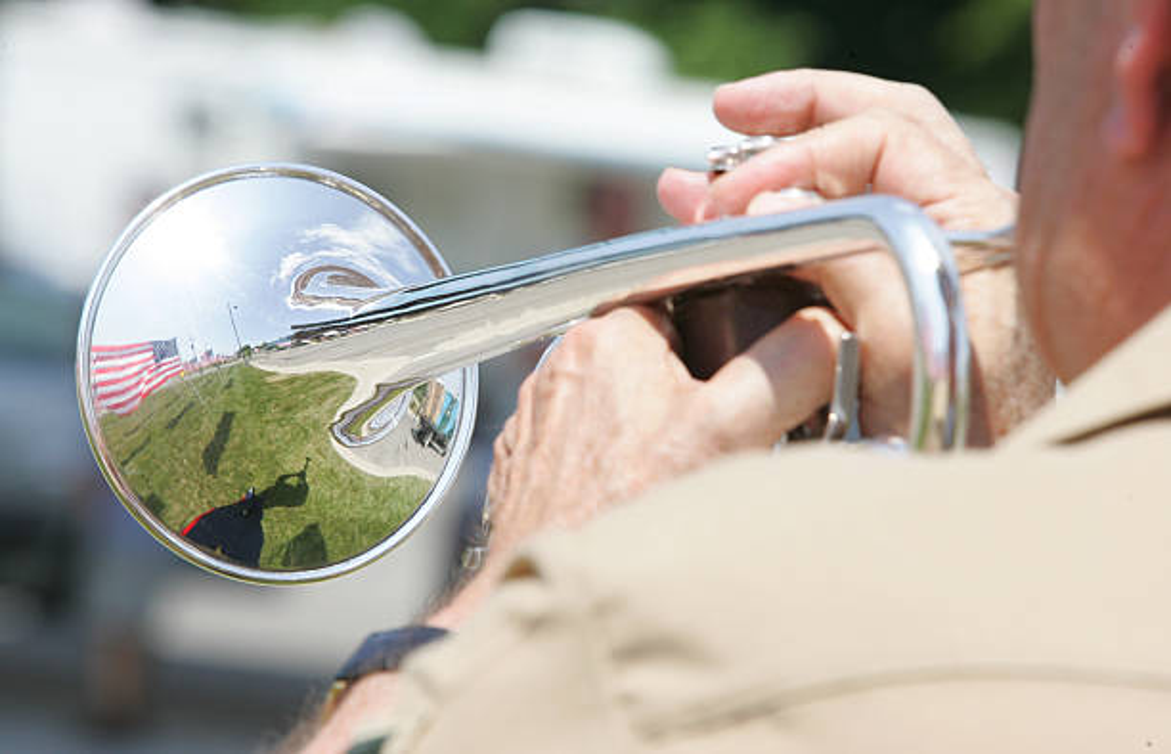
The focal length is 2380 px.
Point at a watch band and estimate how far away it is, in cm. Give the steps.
Pixel: (379, 657)
Edges: (322, 707), (435, 626)
Apparent size = sqrt((435 - 322)^2 + (707 - 626)^2) = 139 px
True size: about 4.8 cm
Distance = focal length * true size / apparent size = 2380 * 4.8 / 139 = 82.2 cm
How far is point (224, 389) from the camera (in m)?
0.902
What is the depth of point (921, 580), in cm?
65.3
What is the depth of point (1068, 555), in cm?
66.0
